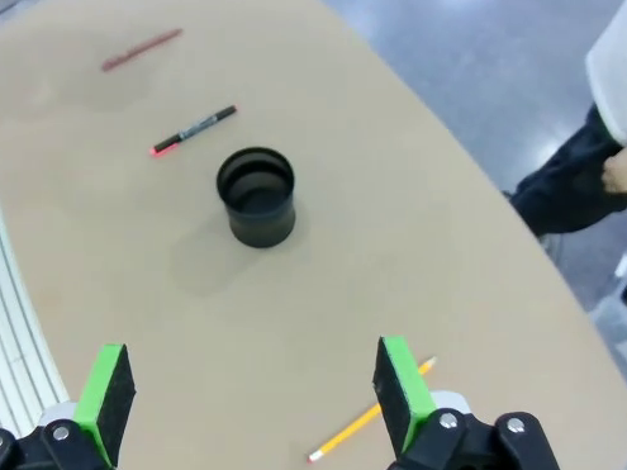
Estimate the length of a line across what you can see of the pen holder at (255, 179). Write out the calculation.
True size ~ 11.8 cm
Edges: (255, 147), (255, 247)
Size in pixels = 247 - 147 = 100 px
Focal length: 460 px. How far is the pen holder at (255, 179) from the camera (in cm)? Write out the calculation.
Depth = focal length * true size / size in pixels = 460 * 11.8 / 100 = 54.3 cm
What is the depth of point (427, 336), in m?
0.492
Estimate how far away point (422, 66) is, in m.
1.798
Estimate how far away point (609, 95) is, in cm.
66.1
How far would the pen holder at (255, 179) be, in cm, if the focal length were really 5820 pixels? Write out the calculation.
Depth = focal length * true size / size in pixels = 5820 * 11.8 / 100 = 686.8 cm
